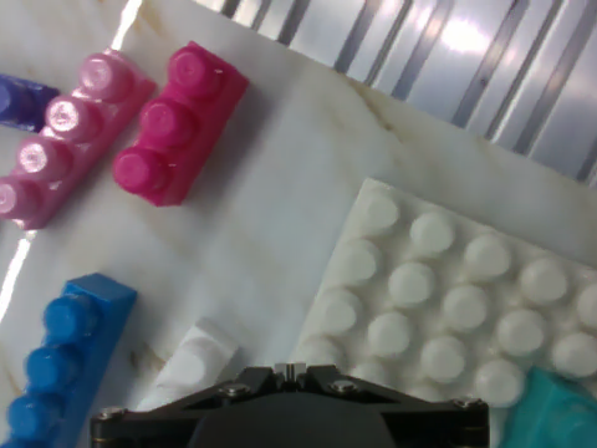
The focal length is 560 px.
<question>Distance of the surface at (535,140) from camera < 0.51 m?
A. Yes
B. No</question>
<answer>A</answer>
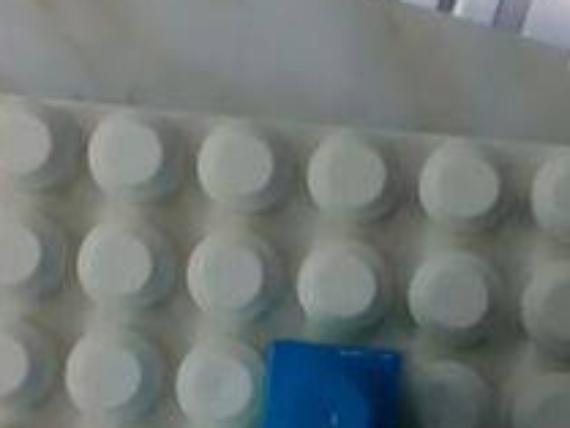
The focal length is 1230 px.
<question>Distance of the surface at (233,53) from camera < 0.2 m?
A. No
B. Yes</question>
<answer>A</answer>
